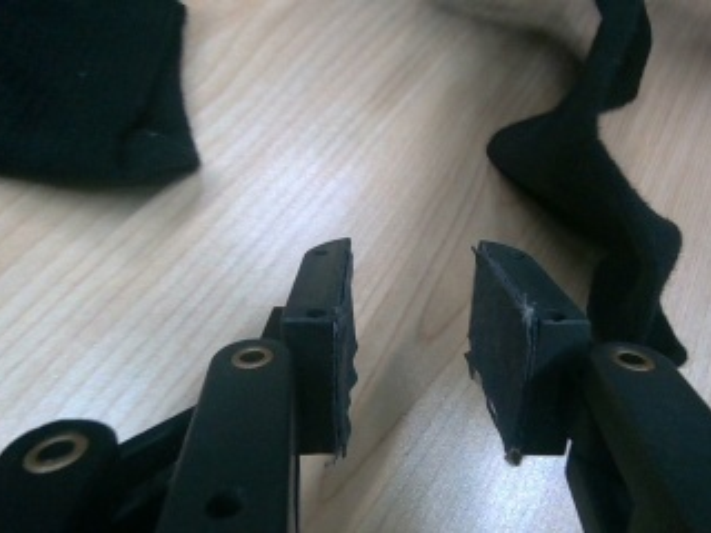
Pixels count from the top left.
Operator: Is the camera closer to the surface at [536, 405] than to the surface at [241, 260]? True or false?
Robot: True
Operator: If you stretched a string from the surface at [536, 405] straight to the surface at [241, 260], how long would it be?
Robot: They're about 9.8 cm apart.
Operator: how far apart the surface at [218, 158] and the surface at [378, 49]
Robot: I get 8.4 cm.
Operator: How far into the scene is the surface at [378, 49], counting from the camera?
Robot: It's about 19.9 cm away.
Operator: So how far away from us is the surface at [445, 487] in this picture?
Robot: Looks like 12.1 cm.
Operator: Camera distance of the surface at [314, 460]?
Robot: Depth: 12.2 cm.
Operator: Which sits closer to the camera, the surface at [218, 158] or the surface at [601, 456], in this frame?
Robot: The surface at [601, 456].
